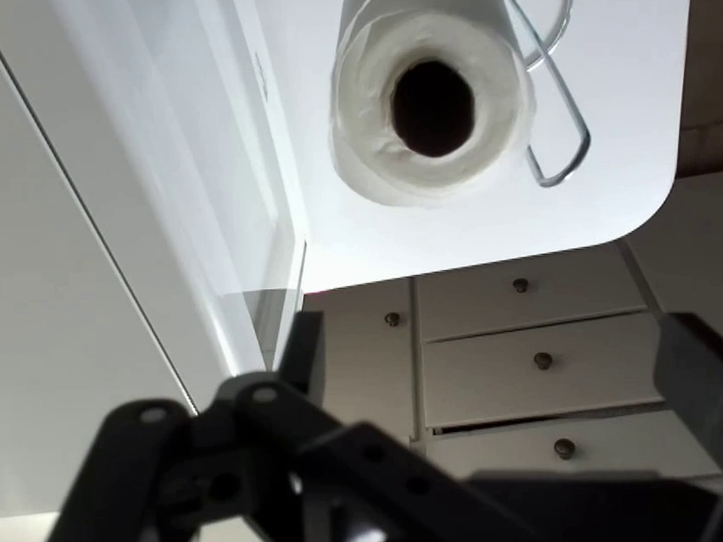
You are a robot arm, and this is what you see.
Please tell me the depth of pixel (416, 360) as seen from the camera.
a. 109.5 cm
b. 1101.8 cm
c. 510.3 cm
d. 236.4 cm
a.

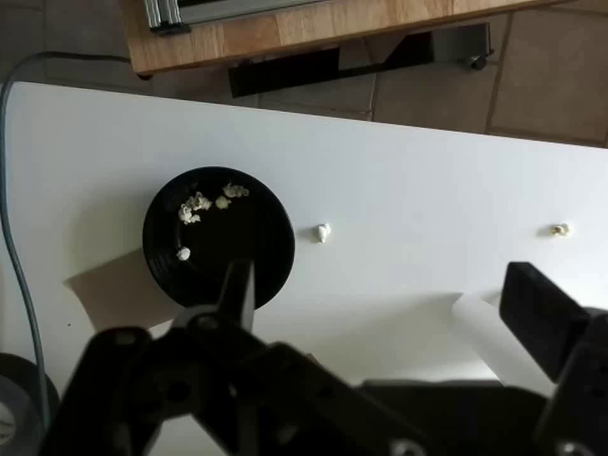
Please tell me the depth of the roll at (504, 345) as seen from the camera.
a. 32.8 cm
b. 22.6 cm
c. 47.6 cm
c.

